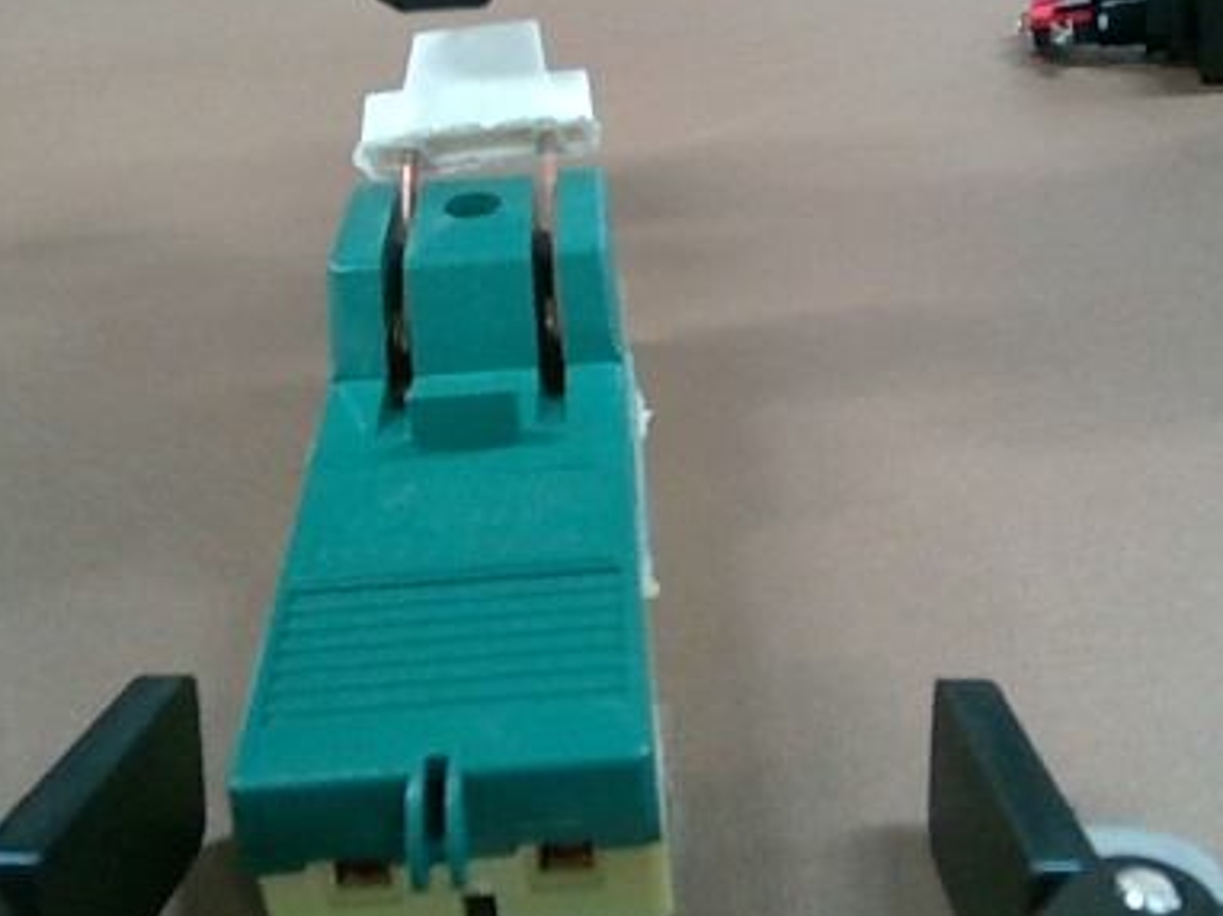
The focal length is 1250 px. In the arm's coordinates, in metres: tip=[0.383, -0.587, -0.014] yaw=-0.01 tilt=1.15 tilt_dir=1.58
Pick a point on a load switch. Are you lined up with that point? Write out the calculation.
Load switch: pixel (459, 562)
Where the gripper would land, going straight down: (566, 752)
Offset right in the image ≈ -0.009 m
Offset up in the image ≈ -0.002 m
Image right, in the arm's axes = (cos(yaw), sin(yaw)) = (cos(-0.01), sin(-0.01)) = (1.000, -0.010)
Image up, in the arm's axes = (-sin(yaw), cos(yaw)) = (0.010, 1.000)
Move = offset right × image right + offset up × image up = -0.009 × (1.000, -0.010) + (-0.002) × (0.010, 1.000) = (-0.009, -0.002) m
Goal = tip + move = (0.383, -0.587) + (-0.009, -0.002) = (0.374, -0.589) m
Distance to move = √((-0.009)² + (-0.002)²) = 0.009 m
Lined up (within 0.02 m)? 0.009 < 0.02, so yes
